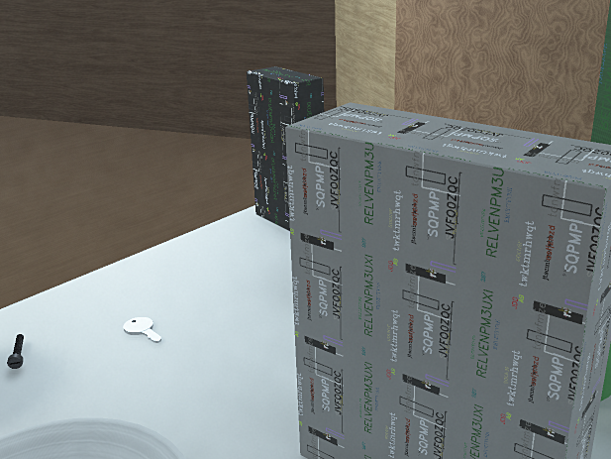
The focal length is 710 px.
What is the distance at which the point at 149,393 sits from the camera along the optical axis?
0.540 metres

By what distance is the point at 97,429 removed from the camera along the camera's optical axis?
476mm

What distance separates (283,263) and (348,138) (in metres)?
0.383

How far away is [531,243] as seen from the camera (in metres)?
0.312

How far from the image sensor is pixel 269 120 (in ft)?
2.513

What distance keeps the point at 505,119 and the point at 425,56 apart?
0.488ft

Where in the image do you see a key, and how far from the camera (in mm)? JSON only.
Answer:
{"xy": [142, 328], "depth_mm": 618}

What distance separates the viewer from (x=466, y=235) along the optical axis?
13.04 inches

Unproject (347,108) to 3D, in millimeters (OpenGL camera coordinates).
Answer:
(24, 70, -408)

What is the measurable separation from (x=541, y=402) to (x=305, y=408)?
0.163 m

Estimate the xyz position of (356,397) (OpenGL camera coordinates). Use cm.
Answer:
(3.0, -9.9, -41.8)

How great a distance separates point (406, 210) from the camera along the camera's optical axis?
0.348m

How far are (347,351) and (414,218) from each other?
0.336 ft

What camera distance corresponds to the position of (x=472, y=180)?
319mm

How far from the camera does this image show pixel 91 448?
468 millimetres
